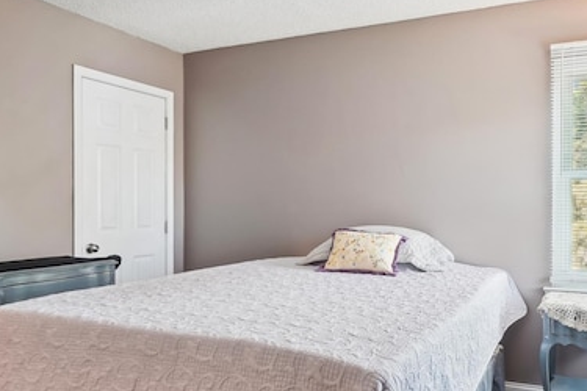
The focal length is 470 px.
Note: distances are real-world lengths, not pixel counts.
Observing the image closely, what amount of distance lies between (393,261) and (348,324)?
48.3 inches

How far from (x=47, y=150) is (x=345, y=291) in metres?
2.24

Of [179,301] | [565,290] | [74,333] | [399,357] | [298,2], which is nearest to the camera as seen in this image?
[399,357]

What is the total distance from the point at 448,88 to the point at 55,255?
2.78 m

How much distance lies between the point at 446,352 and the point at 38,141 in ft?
9.38

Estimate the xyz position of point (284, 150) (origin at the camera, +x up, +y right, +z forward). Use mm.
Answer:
(342, -47, 3728)

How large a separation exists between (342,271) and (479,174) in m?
1.10

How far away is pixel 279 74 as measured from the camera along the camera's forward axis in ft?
12.3

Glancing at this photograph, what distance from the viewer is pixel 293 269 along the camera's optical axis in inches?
110

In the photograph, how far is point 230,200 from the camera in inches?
158

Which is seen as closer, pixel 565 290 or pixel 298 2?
pixel 565 290

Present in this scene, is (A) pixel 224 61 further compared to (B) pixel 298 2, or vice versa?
(A) pixel 224 61

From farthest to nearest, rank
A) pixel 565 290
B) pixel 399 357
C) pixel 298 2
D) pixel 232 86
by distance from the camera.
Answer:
1. pixel 232 86
2. pixel 298 2
3. pixel 565 290
4. pixel 399 357

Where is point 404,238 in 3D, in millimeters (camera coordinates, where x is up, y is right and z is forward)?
(-266, 692, 2801)

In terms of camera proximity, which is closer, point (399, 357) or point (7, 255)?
point (399, 357)

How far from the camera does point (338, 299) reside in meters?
1.93

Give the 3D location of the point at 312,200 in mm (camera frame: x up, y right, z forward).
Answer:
(-45, 164, 3582)

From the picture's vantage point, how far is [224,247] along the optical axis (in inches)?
158

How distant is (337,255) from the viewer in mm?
2816

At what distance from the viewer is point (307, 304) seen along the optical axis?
1.83 metres

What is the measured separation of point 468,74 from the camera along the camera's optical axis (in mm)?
2948

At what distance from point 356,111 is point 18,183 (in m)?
2.17

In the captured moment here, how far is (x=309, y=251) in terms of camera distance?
3.57 metres
